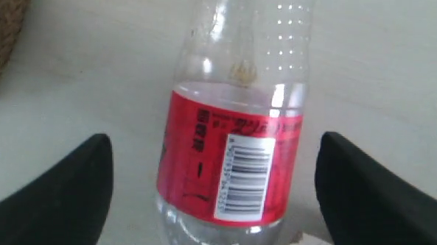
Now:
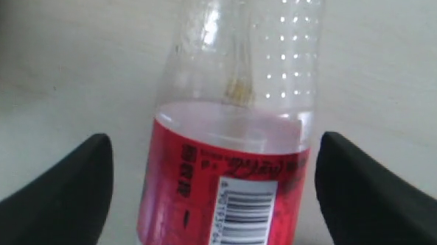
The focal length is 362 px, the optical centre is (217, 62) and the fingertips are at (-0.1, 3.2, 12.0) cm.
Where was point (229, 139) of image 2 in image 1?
[236, 103]
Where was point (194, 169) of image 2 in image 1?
[207, 128]
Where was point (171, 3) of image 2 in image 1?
out of view
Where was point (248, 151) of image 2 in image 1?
[251, 113]
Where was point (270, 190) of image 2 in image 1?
[269, 146]
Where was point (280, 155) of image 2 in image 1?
[277, 117]
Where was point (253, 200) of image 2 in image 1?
[254, 154]
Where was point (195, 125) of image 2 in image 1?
[207, 94]
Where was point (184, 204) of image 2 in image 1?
[198, 158]
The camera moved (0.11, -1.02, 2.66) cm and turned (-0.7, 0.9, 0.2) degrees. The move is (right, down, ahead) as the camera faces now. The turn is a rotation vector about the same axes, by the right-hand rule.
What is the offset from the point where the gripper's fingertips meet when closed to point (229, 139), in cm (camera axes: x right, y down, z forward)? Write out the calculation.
Same point in image 1: (236, 103)
Lens distortion: small
With the camera's turn undone = (236, 103) rotated by (0.7, -0.9, -0.2) degrees = (230, 98)
Disparity in y = 98 − 139 = -41 px
Pixels from centre = 98 − 62 = 36 px
Depth = (focal length × move down − pixels from centre × move ahead) / disparity = (362 × (-1.02) − 36 × 2.66) / (-41) = (-369.24 − 95.76) / (-41) = -465 / (-41) = 11.3 cm
Right of the camera = (x − centre x) × depth / focal length = (229 − 217) × 11.3 / 362 = 0.4 cm
Down from the camera = (y − centre y) × depth / focal length = (139 − 62) × 11.3 / 362 = 2.4 cm
Offset = (right, down, depth) − fingertips = (0.4, 2.4, 11.3) − (-0.1, 3.2, 12.0) = (0.5, -0.8, -0.7) cm
Would closing now pinch that exact spot? maybe
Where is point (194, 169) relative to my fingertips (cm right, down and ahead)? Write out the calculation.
Same point in image 1: (207, 128)
Lens distortion: small
With the camera's turn undone = (207, 128) rotated by (0.7, -0.9, -0.2) degrees = (202, 124)
Disparity in y = 124 − 169 = -45 px
Pixels from centre = 124 − 62 = 62 px
Depth = (focal length × move down − pixels from centre × move ahead) / disparity = (362 × (-1.02) − 62 × 2.66) / (-45) = (-369.24 − 164.92) / (-45) = -534.16 / (-45) = 11.9 cm
Right of the camera = (x − centre x) × depth / focal length = (194 − 217) × 11.9 / 362 = -0.8 cm
Down from the camera = (y − centre y) × depth / focal length = (169 − 62) × 11.9 / 362 = 3.5 cm
Offset = (right, down, depth) − fingertips = (-0.8, 3.5, 11.9) − (-0.1, 3.2, 12.0) = (-0.7, 0.3, -0.1) cm
Would closing now pinch that exact spot? yes
